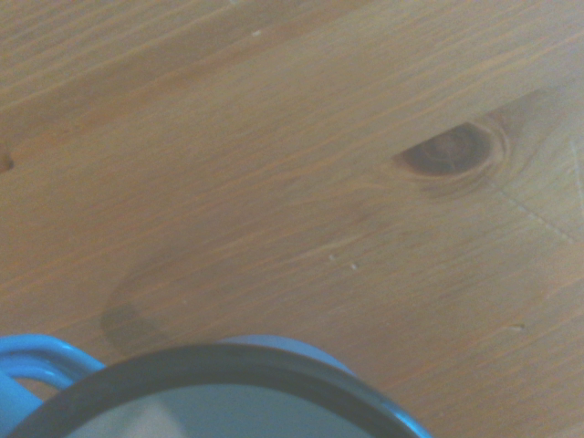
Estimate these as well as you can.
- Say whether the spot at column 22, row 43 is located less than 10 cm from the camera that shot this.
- No
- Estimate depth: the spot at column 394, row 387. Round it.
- 16 cm
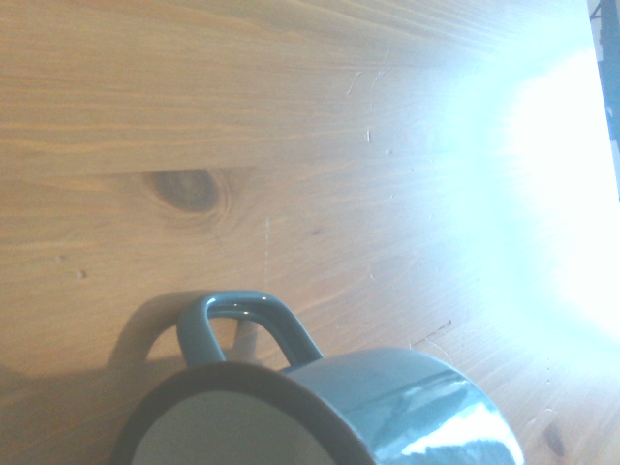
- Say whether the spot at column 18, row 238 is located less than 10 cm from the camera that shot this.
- No
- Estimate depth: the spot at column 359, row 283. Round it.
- 25 cm
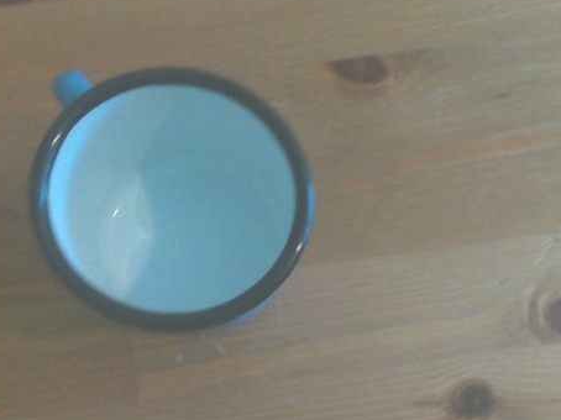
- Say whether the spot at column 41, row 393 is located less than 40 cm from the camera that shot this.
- Yes
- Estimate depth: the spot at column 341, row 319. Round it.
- 31 cm
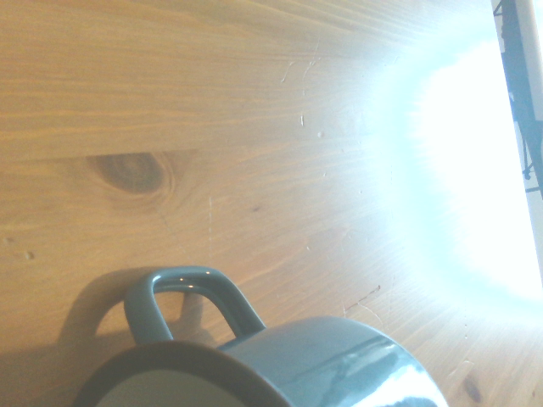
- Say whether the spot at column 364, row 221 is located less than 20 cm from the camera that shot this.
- No
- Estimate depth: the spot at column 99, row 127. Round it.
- 16 cm
